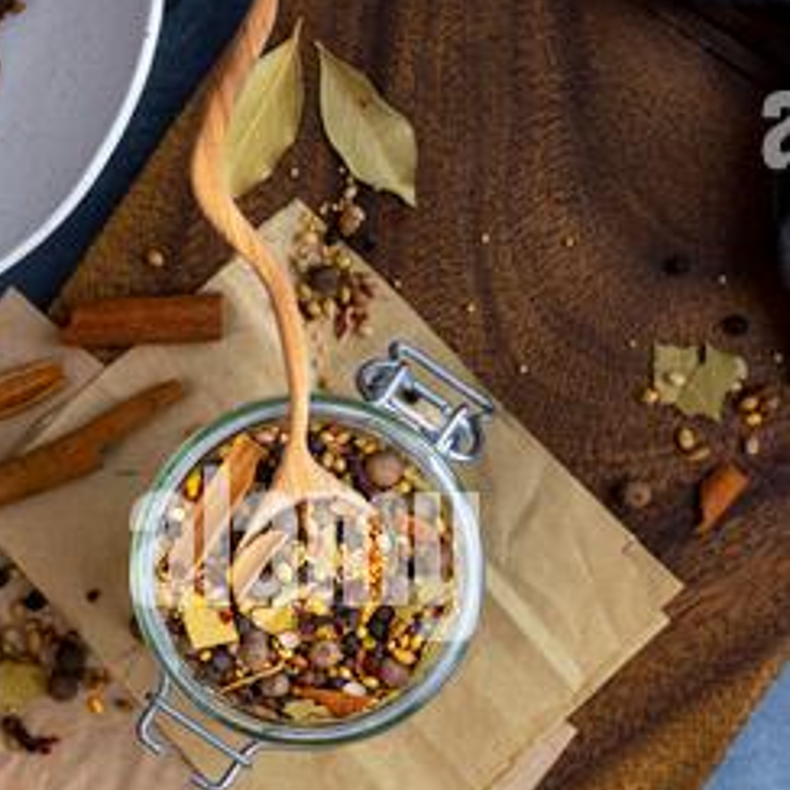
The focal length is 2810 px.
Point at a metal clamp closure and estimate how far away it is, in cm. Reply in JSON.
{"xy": [425, 403], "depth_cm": 79.2}
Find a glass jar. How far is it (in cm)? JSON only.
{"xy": [399, 425], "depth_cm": 76.8}
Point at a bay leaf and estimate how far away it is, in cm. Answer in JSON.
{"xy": [267, 118], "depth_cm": 79.7}
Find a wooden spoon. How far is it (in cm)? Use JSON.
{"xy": [276, 286], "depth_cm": 71.9}
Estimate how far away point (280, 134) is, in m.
0.801
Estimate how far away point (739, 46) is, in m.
0.796
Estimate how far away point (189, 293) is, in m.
0.805
